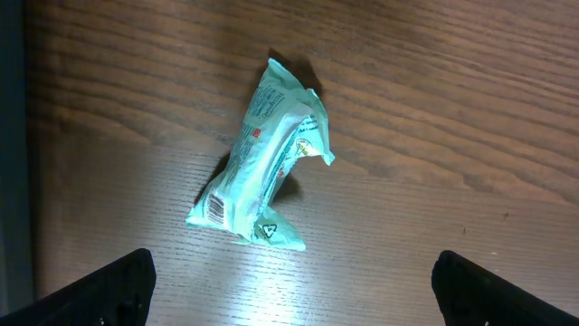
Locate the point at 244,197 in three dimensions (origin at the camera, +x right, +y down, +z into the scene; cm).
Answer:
(-2.8, 2.0, 17.2)

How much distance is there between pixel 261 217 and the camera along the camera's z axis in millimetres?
180

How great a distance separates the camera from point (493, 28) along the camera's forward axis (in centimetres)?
21.0

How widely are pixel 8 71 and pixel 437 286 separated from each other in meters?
0.245

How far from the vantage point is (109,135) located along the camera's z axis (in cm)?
20.2

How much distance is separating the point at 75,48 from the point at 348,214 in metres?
0.222

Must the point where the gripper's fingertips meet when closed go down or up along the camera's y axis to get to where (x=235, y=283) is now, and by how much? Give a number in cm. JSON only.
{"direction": "down", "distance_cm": 6.4}

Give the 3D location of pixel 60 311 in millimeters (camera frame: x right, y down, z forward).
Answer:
(-48, 31, 61)

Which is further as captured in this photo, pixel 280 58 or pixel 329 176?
pixel 329 176

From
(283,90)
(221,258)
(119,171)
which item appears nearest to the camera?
(283,90)

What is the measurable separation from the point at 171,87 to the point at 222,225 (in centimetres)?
9.9

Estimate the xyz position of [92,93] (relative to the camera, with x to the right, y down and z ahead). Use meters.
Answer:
(-0.134, -0.047, 0.195)

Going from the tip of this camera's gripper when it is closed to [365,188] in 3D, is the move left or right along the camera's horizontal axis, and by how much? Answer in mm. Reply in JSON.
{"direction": "right", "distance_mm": 58}

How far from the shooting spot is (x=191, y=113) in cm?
20.4

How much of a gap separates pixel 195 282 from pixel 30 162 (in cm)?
14.5

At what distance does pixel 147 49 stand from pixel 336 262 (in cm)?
21.0

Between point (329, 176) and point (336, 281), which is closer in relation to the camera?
point (329, 176)

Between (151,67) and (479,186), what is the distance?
0.864ft

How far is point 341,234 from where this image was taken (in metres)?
0.236

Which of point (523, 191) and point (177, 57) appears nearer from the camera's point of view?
point (177, 57)

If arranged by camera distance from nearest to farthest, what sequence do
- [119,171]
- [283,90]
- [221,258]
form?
1. [283,90]
2. [119,171]
3. [221,258]

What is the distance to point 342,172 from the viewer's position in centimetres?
22.4

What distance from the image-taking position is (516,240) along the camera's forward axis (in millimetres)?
253

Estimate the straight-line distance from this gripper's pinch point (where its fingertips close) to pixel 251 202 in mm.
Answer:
81

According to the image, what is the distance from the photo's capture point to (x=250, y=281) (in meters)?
0.237

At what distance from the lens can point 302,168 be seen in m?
0.220

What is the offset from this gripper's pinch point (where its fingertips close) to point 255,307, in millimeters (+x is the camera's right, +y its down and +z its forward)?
(-29, 86, 148)
